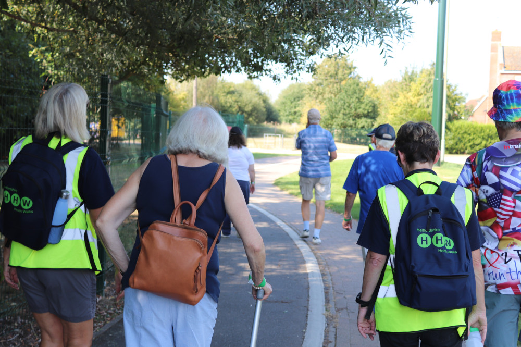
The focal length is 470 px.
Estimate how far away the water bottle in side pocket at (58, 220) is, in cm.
256.8
